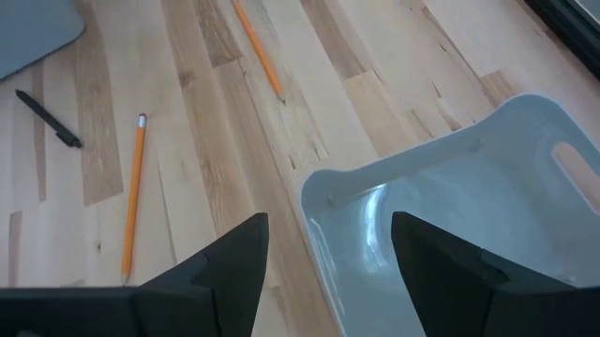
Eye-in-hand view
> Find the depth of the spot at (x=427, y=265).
8.2 cm or so.
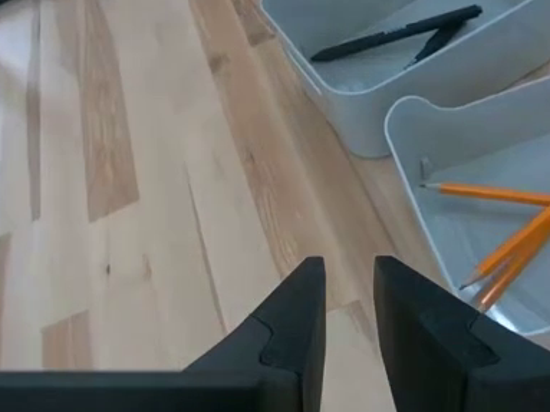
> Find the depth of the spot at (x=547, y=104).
27.3 cm or so.
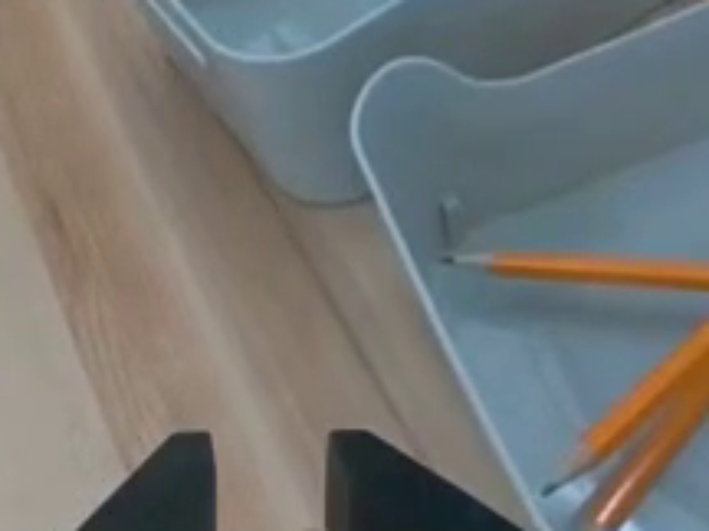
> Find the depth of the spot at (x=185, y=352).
32.4 cm or so.
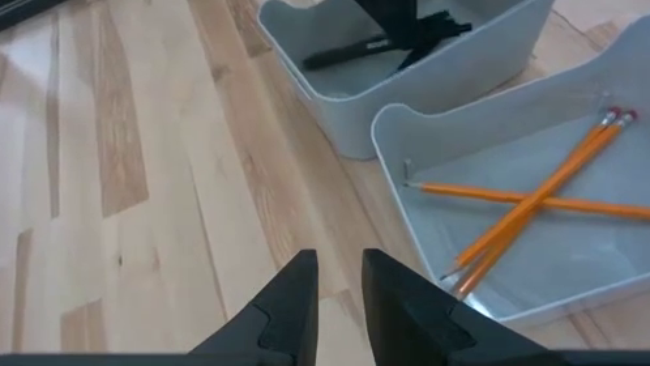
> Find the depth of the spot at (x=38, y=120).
45.6 cm or so.
